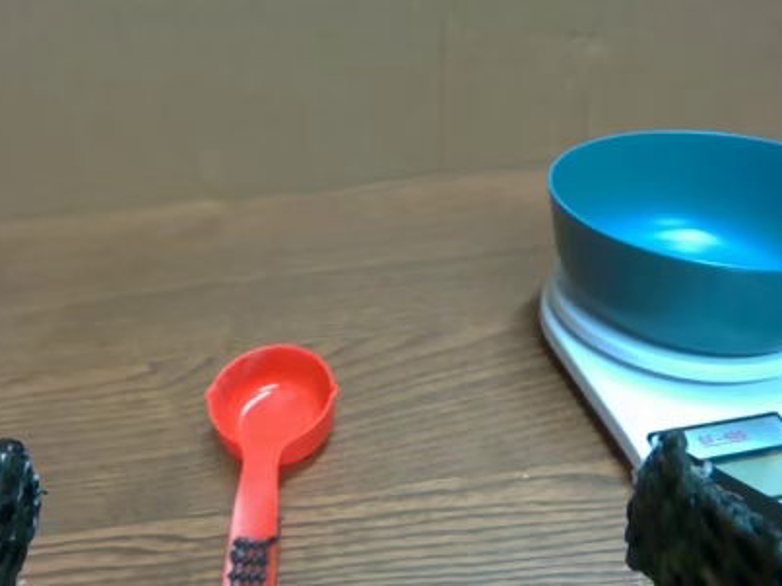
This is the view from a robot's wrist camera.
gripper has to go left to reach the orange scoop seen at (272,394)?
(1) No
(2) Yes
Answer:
(2)
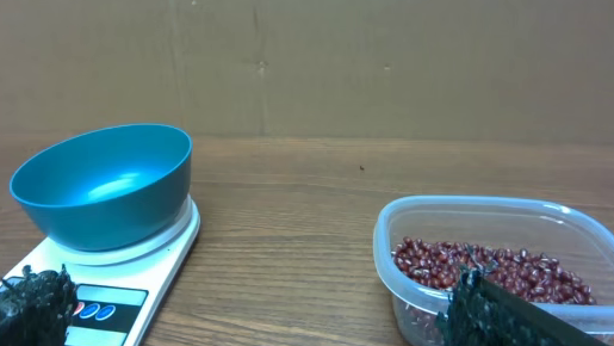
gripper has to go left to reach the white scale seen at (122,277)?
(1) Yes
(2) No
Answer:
(1)
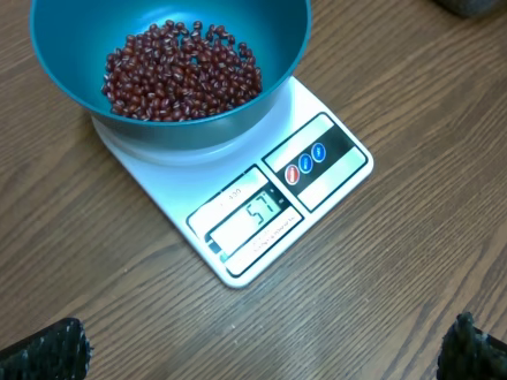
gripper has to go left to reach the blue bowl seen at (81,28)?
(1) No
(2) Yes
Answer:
(2)
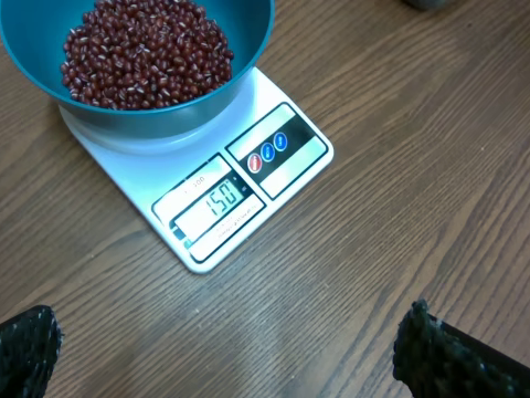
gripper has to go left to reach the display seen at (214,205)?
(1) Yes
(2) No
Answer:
(1)
